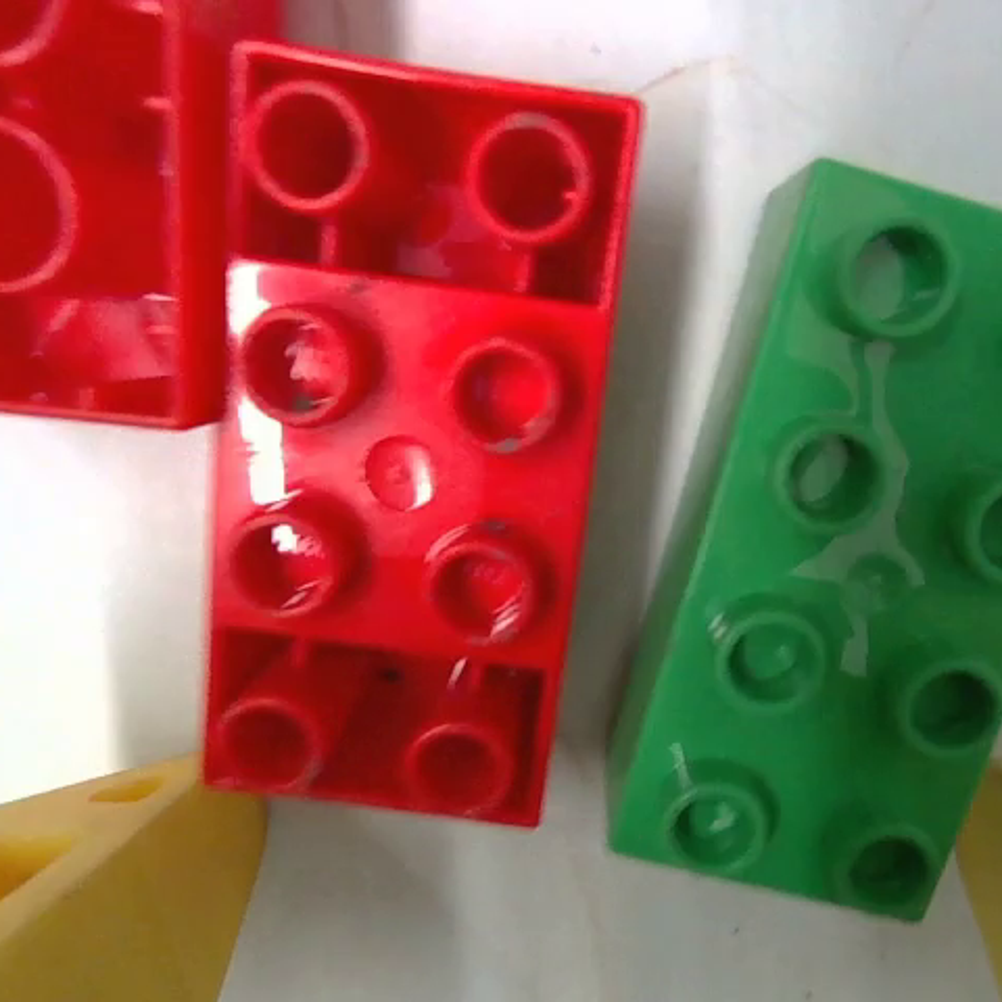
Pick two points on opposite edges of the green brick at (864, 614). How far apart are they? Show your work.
True size ≈ 5.9 cm
Opposite edges: (783, 890), (984, 207)
Size in the image = √((984 − 783)² + (890 − 207)²) = 712 px
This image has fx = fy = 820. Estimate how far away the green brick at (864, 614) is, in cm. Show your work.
Depth = focal length × true size ÷ size in the image = 820 × 5.9 ÷ 712 = 6.8 cm
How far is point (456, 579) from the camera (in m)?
0.069
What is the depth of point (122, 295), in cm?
6.5
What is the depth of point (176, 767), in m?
0.085
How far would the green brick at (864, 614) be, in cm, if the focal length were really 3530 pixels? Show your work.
Depth = focal length × true size ÷ size in the image = 3530 × 5.9 ÷ 712 = 29.3 cm
